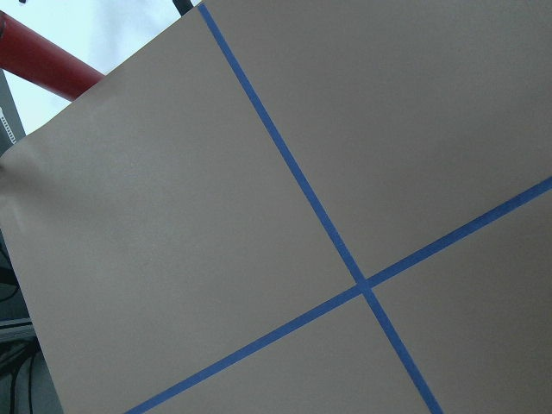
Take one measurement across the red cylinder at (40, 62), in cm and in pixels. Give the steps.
Real span ≈ 6.0 cm
Edge pixels: (29, 80), (52, 43)
Apparent span = √((52 − 29)² + (80 − 43)²) = 44 px
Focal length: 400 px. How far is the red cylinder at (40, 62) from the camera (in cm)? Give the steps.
Depth = focal length × real span ÷ apparent span = 400 × 6.0 ÷ 44 = 54.5 cm
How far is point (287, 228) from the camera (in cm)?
43.7
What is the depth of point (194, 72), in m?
0.498
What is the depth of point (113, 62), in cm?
65.9
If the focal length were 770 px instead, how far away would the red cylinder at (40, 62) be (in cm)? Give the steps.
Depth = focal length × real span ÷ apparent span = 770 × 6.0 ÷ 44 = 105.0 cm
